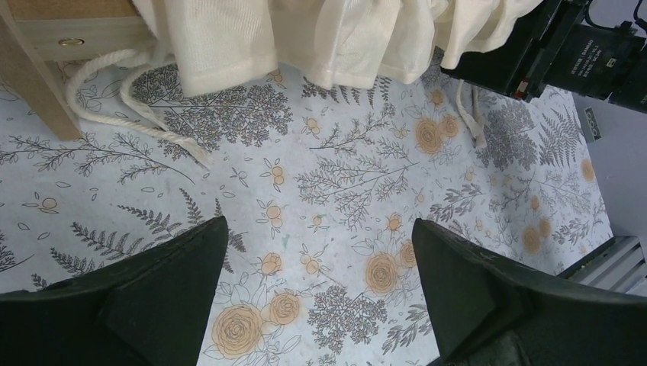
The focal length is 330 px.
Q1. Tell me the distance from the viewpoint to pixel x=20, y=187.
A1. ~8.3 inches.

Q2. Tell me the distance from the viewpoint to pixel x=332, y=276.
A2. ~12.0 inches.

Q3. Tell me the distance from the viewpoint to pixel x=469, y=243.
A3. ~4.4 inches.

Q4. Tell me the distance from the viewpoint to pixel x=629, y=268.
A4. ~22.4 inches.

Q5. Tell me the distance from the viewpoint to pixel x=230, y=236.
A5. ~10.5 inches.

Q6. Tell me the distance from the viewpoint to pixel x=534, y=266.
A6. ~17.6 inches.

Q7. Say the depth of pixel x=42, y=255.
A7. ~8.3 inches.

